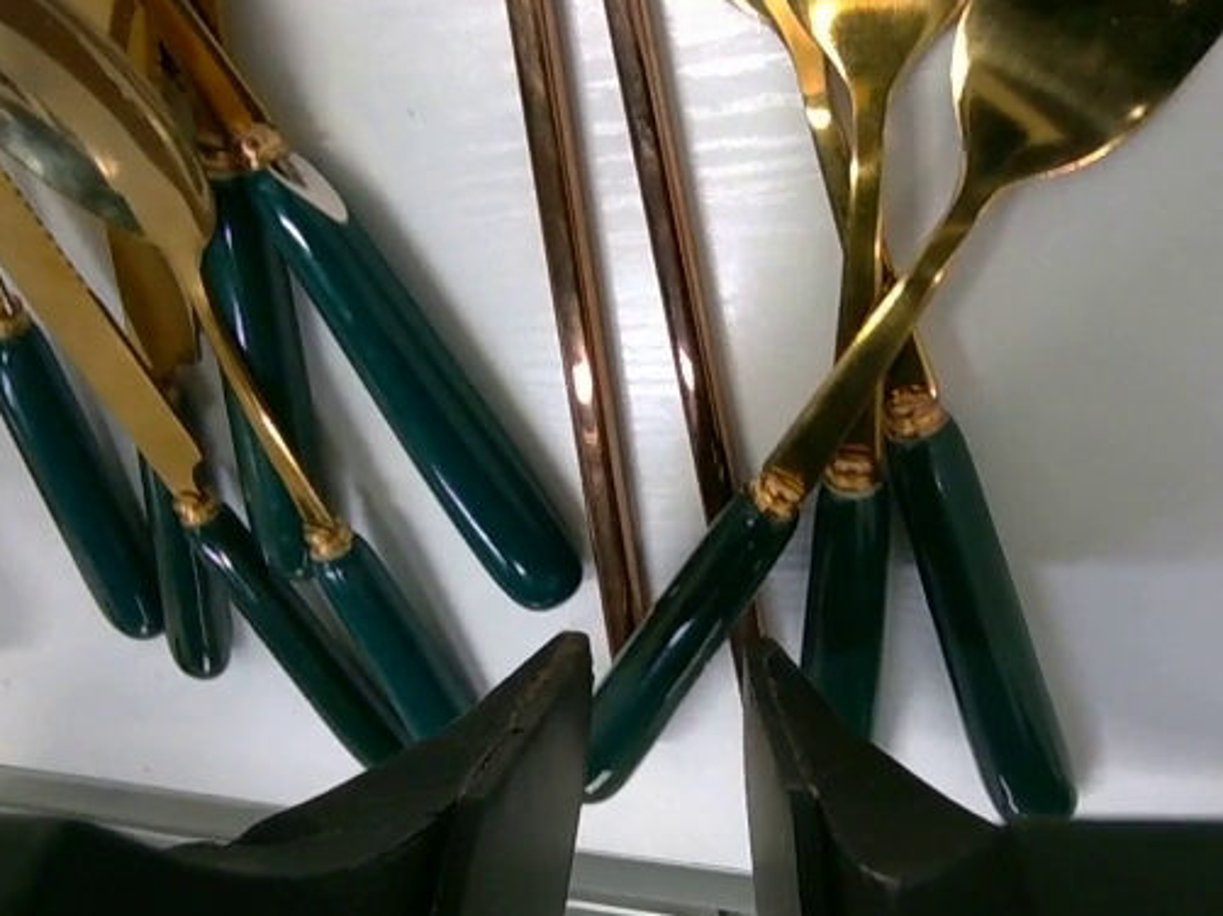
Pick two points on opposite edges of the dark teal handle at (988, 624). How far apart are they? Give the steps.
True size ≈ 1.2 cm
Opposite edges: (942, 640), (1021, 614)
Apparent size = sqrt((1021 - 942)^2 + (640 - 614)^2) = 83 px
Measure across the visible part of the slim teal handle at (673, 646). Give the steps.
True size ≈ 1.3 cm
Opposite edges: (640, 624), (702, 666)
Apparent size = sqrt((702 - 640)^2 + (666 - 624)^2) = 75 px
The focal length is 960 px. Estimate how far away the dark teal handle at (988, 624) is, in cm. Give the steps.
Distance from the camera = focal length * true size / apparent size = 960 * 1.2 / 83 = 13.9 cm
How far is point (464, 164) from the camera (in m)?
0.132
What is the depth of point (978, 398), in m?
0.129
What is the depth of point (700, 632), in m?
0.155
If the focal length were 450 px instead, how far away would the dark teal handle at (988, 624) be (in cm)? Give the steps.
Distance from the camera = focal length * true size / apparent size = 450 * 1.2 / 83 = 6.5 cm
